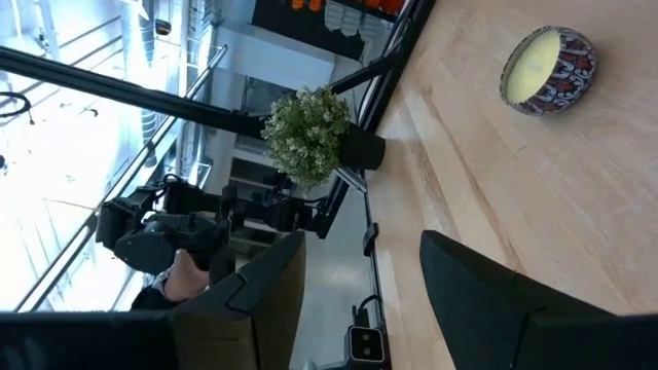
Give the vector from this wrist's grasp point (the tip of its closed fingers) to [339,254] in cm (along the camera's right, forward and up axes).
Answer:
(1.0, 62.7, -12.9)

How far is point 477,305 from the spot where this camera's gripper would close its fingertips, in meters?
0.044

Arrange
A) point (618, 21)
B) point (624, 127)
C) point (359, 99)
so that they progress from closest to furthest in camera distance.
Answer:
point (624, 127) → point (618, 21) → point (359, 99)

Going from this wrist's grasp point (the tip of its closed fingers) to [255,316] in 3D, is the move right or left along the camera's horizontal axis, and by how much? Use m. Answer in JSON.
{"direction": "left", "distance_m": 0.024}

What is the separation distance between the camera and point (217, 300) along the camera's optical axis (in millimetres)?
62

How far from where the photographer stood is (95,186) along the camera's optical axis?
3.900 m

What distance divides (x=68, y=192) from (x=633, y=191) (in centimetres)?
444.4

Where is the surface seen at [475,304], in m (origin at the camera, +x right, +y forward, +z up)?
(0.032, 0.073, -0.026)

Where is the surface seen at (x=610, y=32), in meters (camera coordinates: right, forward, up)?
(0.194, 0.229, 0.108)

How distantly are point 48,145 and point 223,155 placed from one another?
193.7 centimetres

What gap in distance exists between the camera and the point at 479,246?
0.306 m

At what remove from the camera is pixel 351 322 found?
57.7 centimetres

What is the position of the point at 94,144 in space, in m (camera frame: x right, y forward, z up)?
(-2.688, 3.745, 0.496)

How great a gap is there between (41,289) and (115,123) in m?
2.323

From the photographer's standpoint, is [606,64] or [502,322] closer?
[502,322]

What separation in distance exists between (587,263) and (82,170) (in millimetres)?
4504

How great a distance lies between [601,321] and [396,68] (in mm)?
637

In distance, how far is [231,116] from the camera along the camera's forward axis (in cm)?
68.8

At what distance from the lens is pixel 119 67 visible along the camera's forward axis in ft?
13.186

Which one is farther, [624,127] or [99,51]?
[99,51]

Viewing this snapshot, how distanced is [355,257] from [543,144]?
42.6 centimetres

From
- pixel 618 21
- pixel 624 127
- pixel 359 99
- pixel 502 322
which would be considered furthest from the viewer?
pixel 359 99

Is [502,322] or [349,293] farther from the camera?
[349,293]

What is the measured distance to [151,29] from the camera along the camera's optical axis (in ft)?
13.266

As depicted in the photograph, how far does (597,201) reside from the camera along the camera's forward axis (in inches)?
8.21

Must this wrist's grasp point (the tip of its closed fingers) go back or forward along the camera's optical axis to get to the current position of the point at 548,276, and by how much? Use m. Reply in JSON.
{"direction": "forward", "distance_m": 0.120}

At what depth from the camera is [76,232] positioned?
9.096 ft
